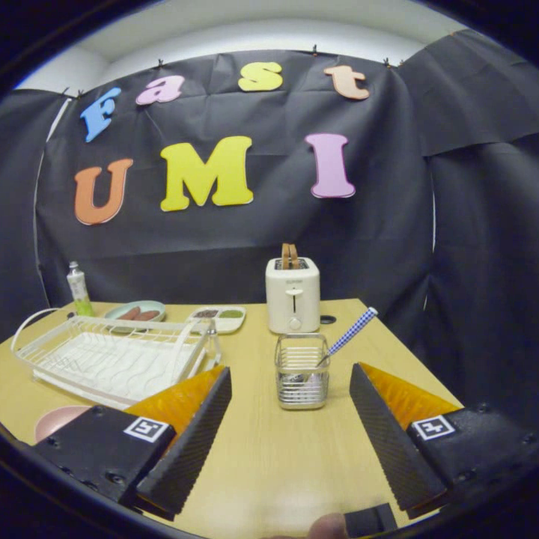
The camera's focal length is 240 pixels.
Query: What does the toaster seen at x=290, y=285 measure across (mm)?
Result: roughly 116 millimetres
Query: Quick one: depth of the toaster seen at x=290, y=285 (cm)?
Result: roughly 51.8 centimetres
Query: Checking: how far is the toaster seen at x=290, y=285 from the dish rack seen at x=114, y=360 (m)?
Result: roughly 0.425 metres
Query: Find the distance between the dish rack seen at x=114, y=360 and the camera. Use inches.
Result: roughly 14.0 inches
